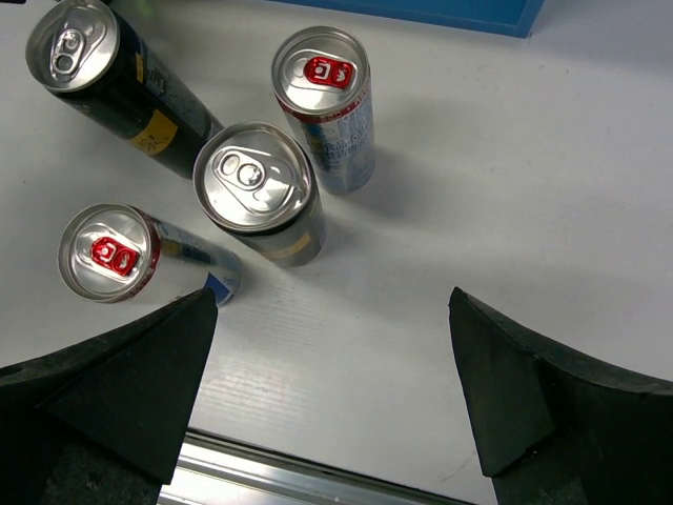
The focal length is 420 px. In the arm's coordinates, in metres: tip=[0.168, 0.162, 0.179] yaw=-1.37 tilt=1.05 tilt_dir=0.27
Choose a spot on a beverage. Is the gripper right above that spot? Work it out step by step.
Beverage: pixel (256, 186)
Where the gripper would land: (367, 312)
Gap right in the image ≈ -0.039 m
Gap up in the image ≈ 0.054 m
Image right, in the arm's axes = (cos(yaw), sin(yaw)) = (cos(-1.37), sin(-1.37)) = (0.199, -0.980)
Image up, in the arm's axes = (-sin(yaw), cos(yaw)) = (0.980, 0.199)
Move = gap right × image right + gap up × image up = -0.039 × (0.199, -0.980) + 0.054 × (0.980, 0.199) = (0.045, 0.049) m
Target = tip + move = (0.168, 0.162) + (0.045, 0.049) = (0.213, 0.211) m
Length of the move = √(0.045² + 0.049²) = 0.067 m
Lined up (within 0.02 m)? 0.067 ≥ 0.02, so no
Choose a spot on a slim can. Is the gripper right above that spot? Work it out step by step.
Slim can: pixel (85, 53)
Where the gripper would land: (367, 312)
Gap right in the image ≈ -0.136 m
Gap up in the image ≈ 0.131 m
Image right, in the arm's axes = (cos(yaw), sin(yaw)) = (cos(-1.37), sin(-1.37)) = (0.199, -0.980)
Image up, in the arm's axes = (-sin(yaw), cos(yaw)) = (0.980, 0.199)
Move = gap right × image right + gap up × image up = -0.136 × (0.199, -0.980) + 0.131 × (0.980, 0.199) = (0.101, 0.159) m
Target = tip + move = (0.168, 0.162) + (0.101, 0.159) = (0.269, 0.321) m
Length of the move = √(0.101² + 0.159²) = 0.188 m
Lined up (within 0.02 m)? 0.188 ≥ 0.02, so no
